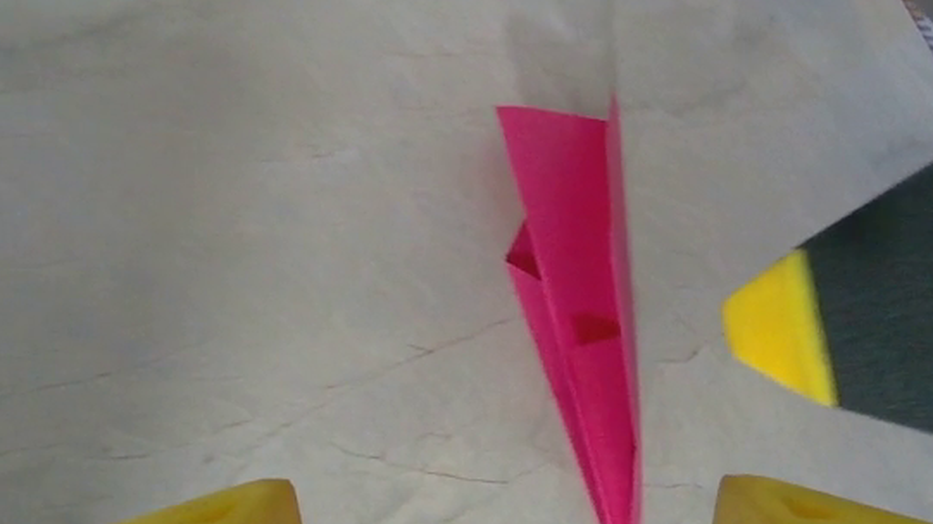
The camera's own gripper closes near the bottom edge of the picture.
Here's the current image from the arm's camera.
[request] Compute the lateral displacement of the paper seen at (569, 252) from the center of the fingertips. [inches] Format: JSON Use signs: + is right.
[reply] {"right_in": 1}
[request] depth of the paper seen at (569, 252)
[inches] Format: JSON
[reply] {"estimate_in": 11}
